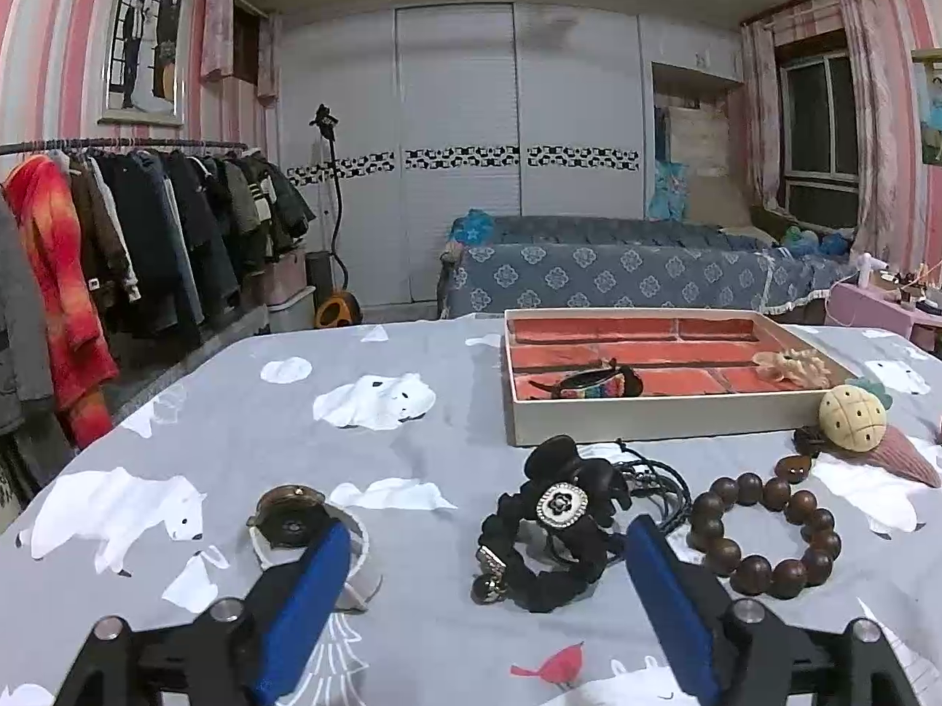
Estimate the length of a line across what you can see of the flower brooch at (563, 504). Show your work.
Real span ≈ 2.4 cm
Endpoints: (545, 525), (579, 487)
Apparent span = √((579 − 545)² + (525 − 487)²) = 51 px
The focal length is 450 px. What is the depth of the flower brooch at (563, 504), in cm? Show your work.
Distance from the camera = focal length × real span ÷ apparent span = 450 × 2.4 ÷ 51 = 21.2 cm
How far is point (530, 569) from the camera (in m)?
0.190
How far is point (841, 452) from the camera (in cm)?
26.6
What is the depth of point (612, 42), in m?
2.596
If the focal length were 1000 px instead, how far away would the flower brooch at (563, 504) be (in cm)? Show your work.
Distance from the camera = focal length × real span ÷ apparent span = 1000 × 2.4 ÷ 51 = 47.1 cm
